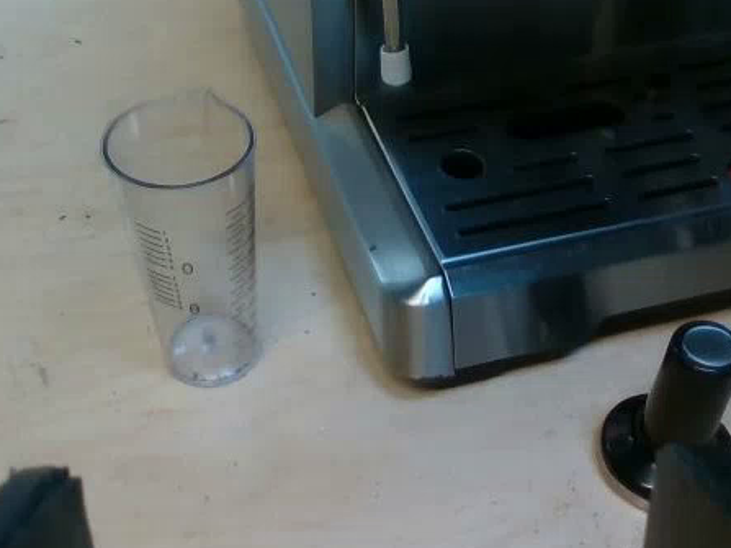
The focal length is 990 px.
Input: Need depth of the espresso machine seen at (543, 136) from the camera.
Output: 43.9 cm
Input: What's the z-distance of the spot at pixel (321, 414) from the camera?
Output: 39.9 cm
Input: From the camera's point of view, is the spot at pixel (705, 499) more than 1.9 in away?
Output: yes
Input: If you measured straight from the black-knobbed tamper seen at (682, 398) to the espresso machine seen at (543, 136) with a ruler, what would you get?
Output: 14.5 cm
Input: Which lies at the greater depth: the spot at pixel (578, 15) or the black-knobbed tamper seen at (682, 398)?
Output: the spot at pixel (578, 15)
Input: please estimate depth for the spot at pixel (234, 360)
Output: 40.8 cm
